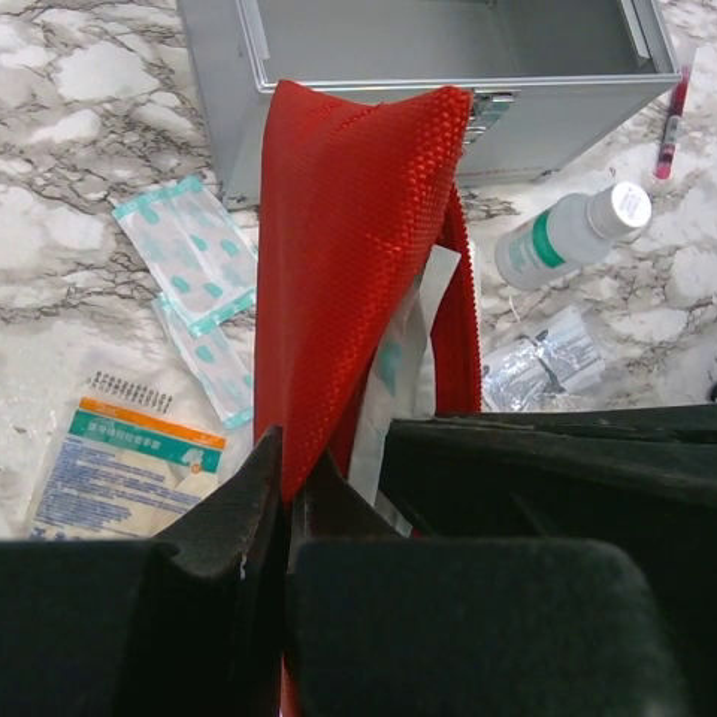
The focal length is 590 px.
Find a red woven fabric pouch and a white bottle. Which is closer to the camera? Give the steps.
Red woven fabric pouch: at (359, 194), depth ≈ 9.9 cm
White bottle: at (575, 235), depth ≈ 34.9 cm
Depths: 9.9 < 34.9
Closer to the camera: red woven fabric pouch
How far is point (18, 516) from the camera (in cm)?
29.7
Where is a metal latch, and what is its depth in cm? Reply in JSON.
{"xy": [489, 105], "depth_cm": 29.4}
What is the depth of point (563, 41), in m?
0.395
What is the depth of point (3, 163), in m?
0.328
